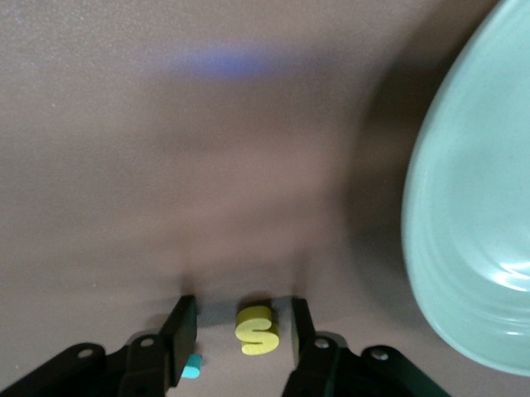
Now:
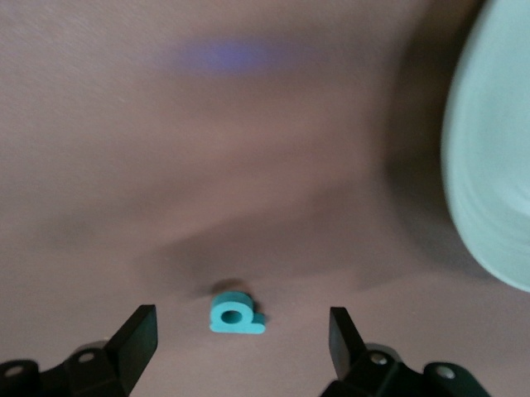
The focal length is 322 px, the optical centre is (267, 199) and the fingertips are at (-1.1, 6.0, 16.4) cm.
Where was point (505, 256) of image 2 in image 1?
[462, 322]
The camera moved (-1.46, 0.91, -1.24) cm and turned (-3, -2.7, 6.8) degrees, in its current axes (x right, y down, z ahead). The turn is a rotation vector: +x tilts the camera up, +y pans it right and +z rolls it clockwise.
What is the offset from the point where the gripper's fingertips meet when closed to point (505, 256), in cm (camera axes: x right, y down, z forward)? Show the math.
In image 1: (462, 322)
Lens distortion: small
With the camera's turn undone = (462, 322) rotated by (3, 2.7, -6.8) degrees = (492, 282)
Disparity in y = 282 − 256 = 26 px
Pixels from centre = 282 − 199 = 83 px
Depth = (focal length × move down − pixels from centre × move ahead) ÷ disparity = (322 × 0.91 − 83 × (-1.24)) ÷ 26 = (293.02 − (-102.92)) ÷ 26 = 395.94 ÷ 26 = 15.2 cm
Right of the camera ≈ 11.4 cm
Down from the camera ≈ 2.7 cm
Offset = (right, down, depth) − fingertips = (11.4, 2.7, 15.2) − (-1.1, 6.0, 16.4) = (12.5, -3.3, -1.2) cm
Between the fingers? no
